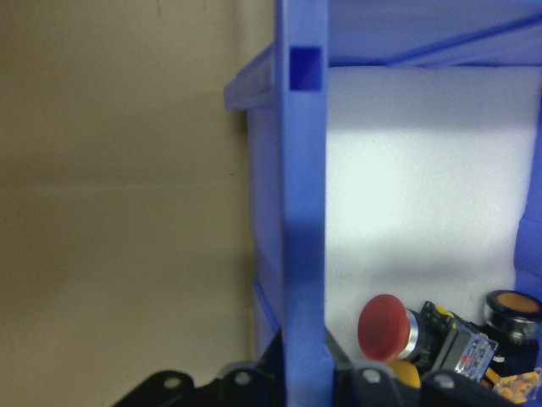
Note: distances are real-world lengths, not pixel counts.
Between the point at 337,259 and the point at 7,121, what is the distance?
21.7cm

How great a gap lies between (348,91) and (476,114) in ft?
0.270

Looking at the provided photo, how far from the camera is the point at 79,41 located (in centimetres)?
23.0

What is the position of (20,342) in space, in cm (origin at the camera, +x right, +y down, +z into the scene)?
(-17.6, 9.7, 27.1)

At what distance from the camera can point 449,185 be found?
0.241 metres

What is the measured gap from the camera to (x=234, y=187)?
0.861 feet

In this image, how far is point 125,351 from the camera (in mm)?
281

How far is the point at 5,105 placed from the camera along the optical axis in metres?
0.234

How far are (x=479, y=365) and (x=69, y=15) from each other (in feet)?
1.015

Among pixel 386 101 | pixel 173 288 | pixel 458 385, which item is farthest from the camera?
pixel 173 288

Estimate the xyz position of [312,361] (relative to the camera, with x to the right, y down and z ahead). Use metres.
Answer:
(0.010, 0.043, 0.106)

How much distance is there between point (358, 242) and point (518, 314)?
10.5cm

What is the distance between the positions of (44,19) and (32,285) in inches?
6.63

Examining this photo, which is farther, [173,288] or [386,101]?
[173,288]

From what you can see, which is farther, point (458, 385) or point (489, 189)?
point (489, 189)

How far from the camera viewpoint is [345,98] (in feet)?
0.712

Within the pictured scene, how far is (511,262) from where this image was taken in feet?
0.864

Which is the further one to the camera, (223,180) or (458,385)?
(223,180)

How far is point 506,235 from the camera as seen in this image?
0.845 ft

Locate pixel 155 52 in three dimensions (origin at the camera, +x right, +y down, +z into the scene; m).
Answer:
(-0.072, -0.090, 0.236)

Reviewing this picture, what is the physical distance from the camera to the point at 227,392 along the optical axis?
0.352ft

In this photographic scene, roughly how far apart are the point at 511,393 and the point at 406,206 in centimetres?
12.6

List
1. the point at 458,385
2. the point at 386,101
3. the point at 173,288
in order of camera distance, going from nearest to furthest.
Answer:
the point at 458,385
the point at 386,101
the point at 173,288
